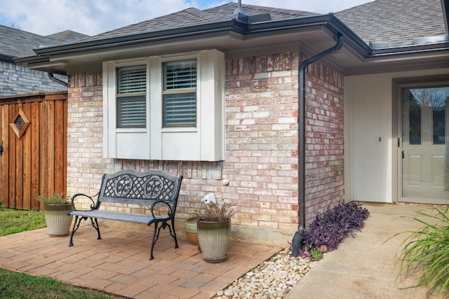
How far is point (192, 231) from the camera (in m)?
5.09
